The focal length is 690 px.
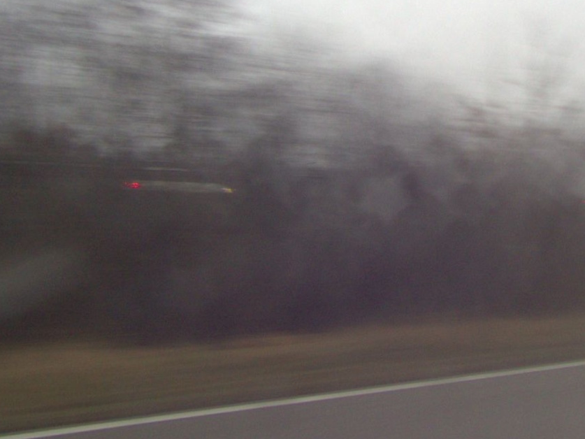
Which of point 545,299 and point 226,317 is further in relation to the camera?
point 545,299

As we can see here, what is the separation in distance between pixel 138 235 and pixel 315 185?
10.6 feet

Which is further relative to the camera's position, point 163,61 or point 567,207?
point 567,207

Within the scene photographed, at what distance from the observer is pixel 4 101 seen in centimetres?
938

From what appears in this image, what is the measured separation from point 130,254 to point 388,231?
13.4 ft

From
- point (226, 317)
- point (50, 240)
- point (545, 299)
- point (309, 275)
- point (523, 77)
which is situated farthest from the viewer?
point (523, 77)

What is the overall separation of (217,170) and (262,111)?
1.80m

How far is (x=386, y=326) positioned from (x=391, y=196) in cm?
322

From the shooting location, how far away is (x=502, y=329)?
27.1ft

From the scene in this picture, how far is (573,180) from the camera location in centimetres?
1322

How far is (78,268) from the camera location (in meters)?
9.82

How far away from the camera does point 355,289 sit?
36.1 feet

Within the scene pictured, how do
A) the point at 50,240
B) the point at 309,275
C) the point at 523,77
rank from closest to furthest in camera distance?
the point at 50,240
the point at 309,275
the point at 523,77

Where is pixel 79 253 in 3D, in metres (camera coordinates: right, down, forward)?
(-2.79, 0.44, 9.67)

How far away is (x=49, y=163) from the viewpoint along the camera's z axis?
31.2ft

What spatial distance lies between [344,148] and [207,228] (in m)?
3.18

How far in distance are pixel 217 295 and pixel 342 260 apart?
207 cm

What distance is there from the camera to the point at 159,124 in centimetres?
1195

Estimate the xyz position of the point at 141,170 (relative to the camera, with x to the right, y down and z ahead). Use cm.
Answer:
(-237, -75, 1150)

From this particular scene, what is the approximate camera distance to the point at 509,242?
1250cm

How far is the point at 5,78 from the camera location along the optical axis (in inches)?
367

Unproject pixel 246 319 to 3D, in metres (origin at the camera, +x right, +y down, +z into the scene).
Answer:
(-0.64, 1.39, 10.16)

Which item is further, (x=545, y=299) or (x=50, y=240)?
(x=545, y=299)
